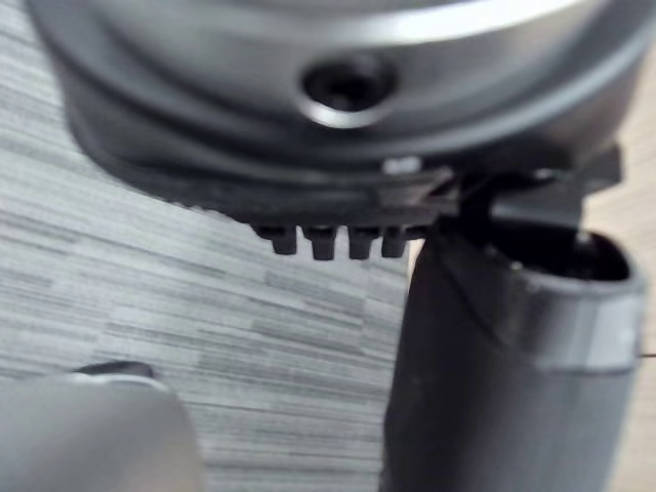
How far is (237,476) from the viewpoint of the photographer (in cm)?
52.3

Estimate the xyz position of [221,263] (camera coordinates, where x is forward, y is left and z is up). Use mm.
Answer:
(587, 231, 5)

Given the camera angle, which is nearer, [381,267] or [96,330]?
[96,330]

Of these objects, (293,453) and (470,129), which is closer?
(470,129)

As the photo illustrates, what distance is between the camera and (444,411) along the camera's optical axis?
5.2cm

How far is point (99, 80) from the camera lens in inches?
1.79

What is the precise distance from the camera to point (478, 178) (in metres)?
0.05

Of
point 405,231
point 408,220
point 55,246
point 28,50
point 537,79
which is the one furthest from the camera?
point 28,50

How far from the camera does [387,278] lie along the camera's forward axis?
75.6 centimetres

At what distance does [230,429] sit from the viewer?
20.96 inches

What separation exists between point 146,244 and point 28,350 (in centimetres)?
21.8

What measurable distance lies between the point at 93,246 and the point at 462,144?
0.63m

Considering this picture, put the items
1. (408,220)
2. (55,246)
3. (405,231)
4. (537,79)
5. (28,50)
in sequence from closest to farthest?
(537,79) → (408,220) → (405,231) → (55,246) → (28,50)

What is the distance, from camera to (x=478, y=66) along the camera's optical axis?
1.62 inches

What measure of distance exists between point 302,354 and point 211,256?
26.2 centimetres

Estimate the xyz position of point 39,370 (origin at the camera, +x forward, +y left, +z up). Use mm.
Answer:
(438, 438, -149)

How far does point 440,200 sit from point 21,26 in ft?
2.85

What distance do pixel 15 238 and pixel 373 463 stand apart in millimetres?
744

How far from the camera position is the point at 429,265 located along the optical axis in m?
0.06

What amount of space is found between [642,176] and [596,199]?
5.7cm

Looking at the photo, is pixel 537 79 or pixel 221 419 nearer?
pixel 537 79

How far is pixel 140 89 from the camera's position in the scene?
4.6 centimetres

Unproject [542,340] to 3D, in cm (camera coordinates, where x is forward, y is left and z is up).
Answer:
(4.2, -2.7, -1.0)
